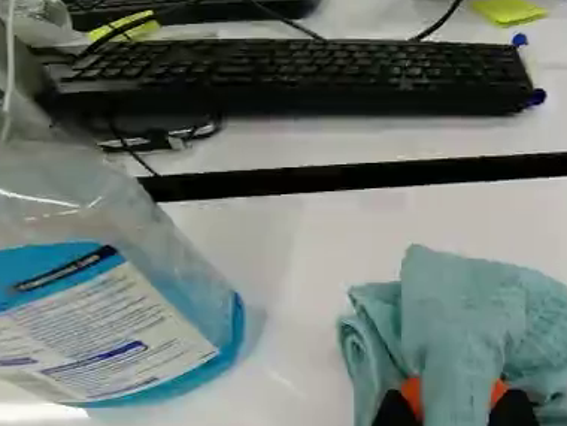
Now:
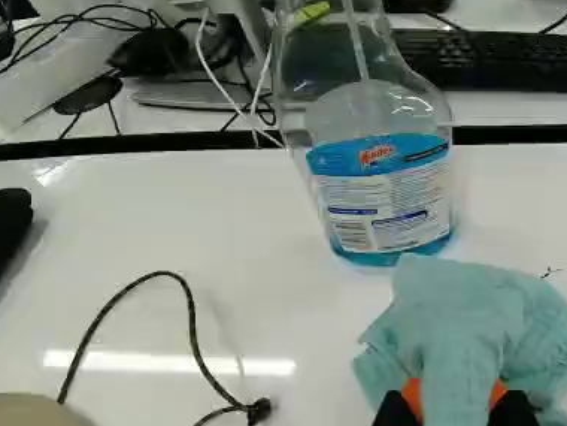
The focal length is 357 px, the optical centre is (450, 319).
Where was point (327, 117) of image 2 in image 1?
out of view
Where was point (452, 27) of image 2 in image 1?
[309, 36]
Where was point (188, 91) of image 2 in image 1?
out of view
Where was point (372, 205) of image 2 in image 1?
[18, 357]
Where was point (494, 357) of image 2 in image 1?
moved
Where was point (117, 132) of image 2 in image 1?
out of view
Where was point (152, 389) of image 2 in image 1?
out of view
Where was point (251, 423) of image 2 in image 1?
out of view
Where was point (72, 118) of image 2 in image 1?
out of view
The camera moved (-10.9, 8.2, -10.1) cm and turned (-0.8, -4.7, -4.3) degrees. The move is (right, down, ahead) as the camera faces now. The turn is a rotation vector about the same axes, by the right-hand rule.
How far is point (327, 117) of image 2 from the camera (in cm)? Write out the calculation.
Same point in image 1: out of view, so can't triangulate
Depth ≈ 20.5 cm
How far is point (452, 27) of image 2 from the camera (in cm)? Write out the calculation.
Same point in image 1: (309, 36)
Lens distortion: small
With the camera's turn undone = (309, 36) rotated by (0.8, 4.7, 4.3) degrees = (362, 27)
Parallax in x = 362 - 452 = -90 px
Pixels from centre = 362 - 450 = -88 px
Depth = (focal length · move right - pixels from centre · move ahead) / parallax = (357 · (-10.9) - (-88) · (-10.1)) / (-90) = (-3891.3 - 888.8) / (-90) = -4780.1 / (-90) = 53.1 cm
